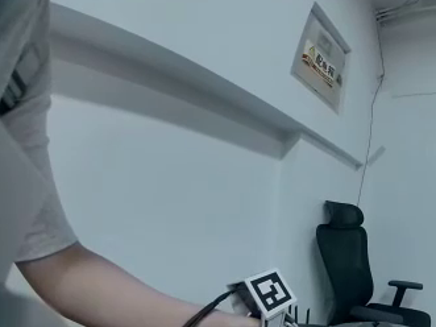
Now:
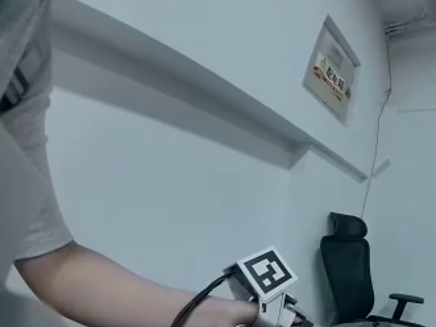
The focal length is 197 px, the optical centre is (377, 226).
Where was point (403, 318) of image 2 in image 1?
[403, 304]
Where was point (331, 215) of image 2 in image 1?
[326, 203]
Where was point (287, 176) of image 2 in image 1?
[279, 165]
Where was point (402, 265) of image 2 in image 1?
[400, 252]
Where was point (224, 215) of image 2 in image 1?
[217, 207]
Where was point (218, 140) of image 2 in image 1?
[207, 132]
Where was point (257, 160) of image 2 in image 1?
[248, 150]
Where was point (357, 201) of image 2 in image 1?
[353, 188]
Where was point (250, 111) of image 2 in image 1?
[239, 101]
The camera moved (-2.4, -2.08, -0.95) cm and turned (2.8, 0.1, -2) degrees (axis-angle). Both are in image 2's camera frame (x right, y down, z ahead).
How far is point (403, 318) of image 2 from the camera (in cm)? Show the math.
Same point in image 1: (403, 304)
Lens distortion: too large to triangulate
Depth ≈ 143.4 cm
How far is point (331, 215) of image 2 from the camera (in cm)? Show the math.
Same point in image 1: (326, 203)
Lens distortion: small
With the camera's turn undone = (326, 203) rotated by (-2.8, -0.1, 2) degrees = (327, 211)
Disparity in x = 327 - 331 = -4 px, too small to triangulate
Depth ≈ 117.3 cm
